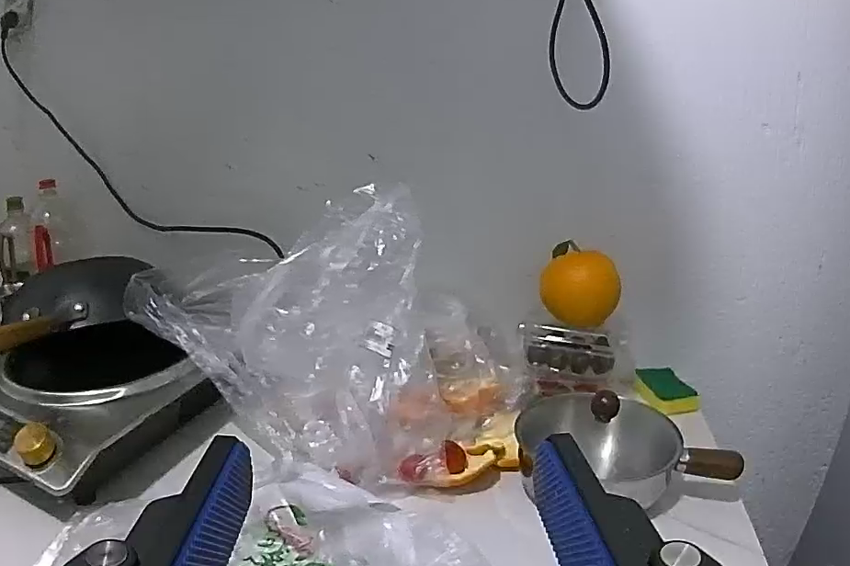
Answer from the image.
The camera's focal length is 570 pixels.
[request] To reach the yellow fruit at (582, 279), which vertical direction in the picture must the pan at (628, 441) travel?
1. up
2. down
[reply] 1. up
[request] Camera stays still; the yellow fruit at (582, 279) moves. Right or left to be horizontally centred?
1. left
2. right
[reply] 1. left
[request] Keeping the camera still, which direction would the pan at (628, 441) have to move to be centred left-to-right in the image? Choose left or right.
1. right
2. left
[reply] 2. left
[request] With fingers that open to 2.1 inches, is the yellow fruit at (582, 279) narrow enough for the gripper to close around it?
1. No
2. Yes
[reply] 1. No
